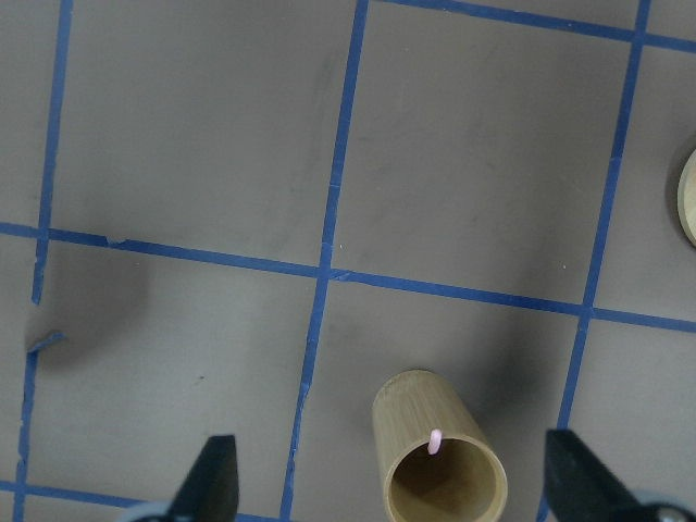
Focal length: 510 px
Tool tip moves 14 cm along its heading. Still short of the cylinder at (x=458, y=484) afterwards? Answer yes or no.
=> yes
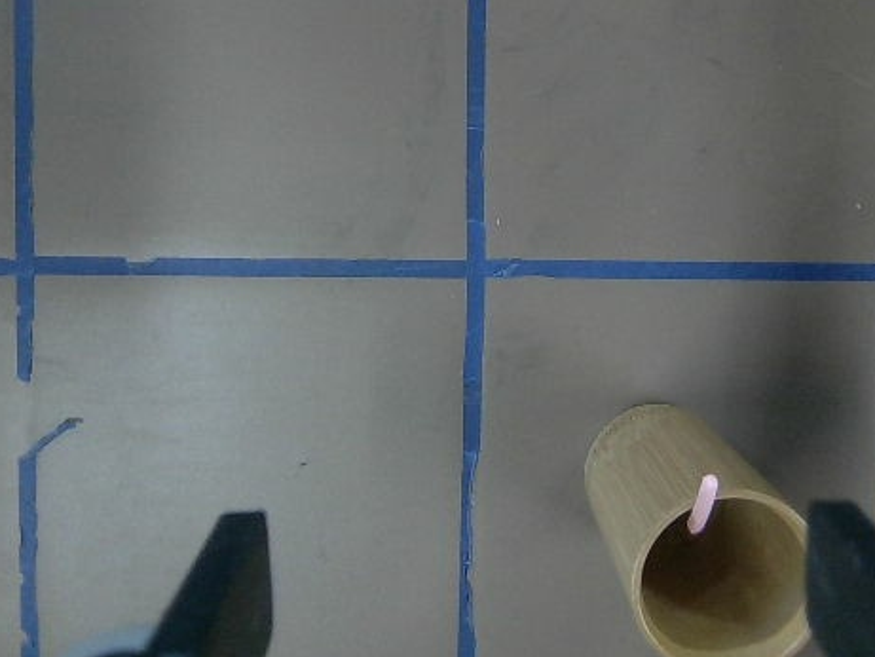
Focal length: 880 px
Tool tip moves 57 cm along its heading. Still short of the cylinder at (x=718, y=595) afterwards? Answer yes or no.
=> no
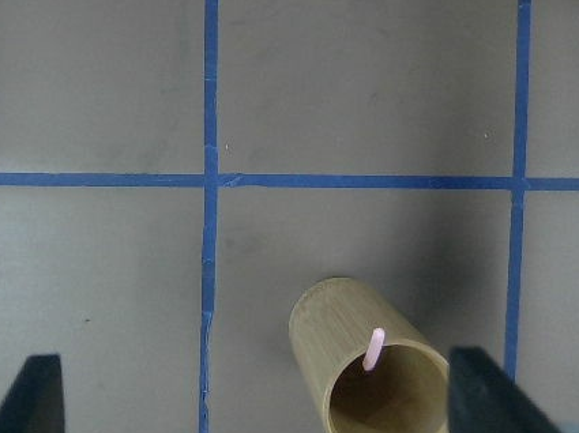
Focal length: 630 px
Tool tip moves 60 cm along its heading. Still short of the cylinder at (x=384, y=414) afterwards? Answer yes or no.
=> no
